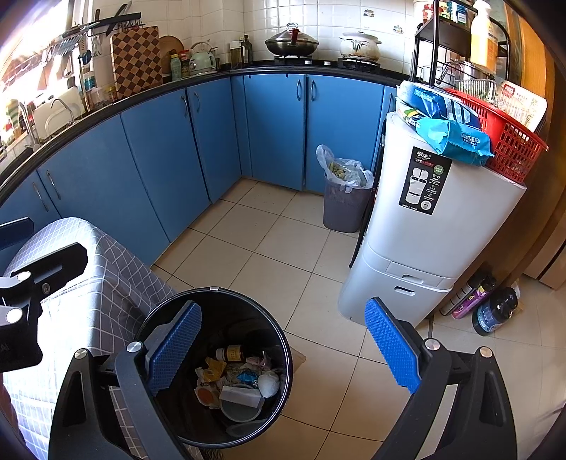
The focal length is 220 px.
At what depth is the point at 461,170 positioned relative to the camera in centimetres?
27.7

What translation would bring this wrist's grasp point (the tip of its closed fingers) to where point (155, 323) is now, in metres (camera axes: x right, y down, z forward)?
(-0.187, 0.085, 0.132)

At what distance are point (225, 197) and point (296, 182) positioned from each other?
468 mm

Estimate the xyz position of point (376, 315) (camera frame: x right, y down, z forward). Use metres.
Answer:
(0.044, 0.035, 0.091)

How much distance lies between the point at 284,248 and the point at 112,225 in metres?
0.81

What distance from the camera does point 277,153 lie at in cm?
123.8

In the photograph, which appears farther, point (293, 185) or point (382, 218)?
point (293, 185)

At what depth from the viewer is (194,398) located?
0.34 meters

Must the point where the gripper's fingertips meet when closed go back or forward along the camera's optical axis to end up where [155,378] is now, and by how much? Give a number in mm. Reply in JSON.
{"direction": "back", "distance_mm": 69}

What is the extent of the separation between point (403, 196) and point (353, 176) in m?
0.59

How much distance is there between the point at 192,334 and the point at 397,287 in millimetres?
625

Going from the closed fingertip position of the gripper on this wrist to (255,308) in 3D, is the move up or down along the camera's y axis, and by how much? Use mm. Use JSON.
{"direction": "down", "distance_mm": 53}

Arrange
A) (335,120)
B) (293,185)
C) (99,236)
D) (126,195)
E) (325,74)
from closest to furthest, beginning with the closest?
1. (99,236)
2. (126,195)
3. (325,74)
4. (335,120)
5. (293,185)

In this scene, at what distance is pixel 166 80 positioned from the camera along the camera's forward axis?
40.16 inches

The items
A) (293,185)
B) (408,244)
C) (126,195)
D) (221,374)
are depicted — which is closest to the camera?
(221,374)

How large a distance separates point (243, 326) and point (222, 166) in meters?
1.11

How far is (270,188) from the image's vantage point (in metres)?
1.43

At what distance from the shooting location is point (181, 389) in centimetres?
33.5

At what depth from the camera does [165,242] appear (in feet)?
3.29

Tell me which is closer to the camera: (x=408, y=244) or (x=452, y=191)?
(x=452, y=191)

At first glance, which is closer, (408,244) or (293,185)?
(408,244)

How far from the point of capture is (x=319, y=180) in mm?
1257

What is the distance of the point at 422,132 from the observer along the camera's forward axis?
0.28 m

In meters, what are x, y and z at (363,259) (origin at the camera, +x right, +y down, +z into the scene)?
(0.239, 0.060, 0.618)

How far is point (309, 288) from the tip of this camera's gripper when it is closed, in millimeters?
804

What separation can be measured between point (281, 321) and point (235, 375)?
435 mm

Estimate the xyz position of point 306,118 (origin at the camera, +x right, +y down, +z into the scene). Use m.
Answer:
(0.123, -0.640, 1.013)
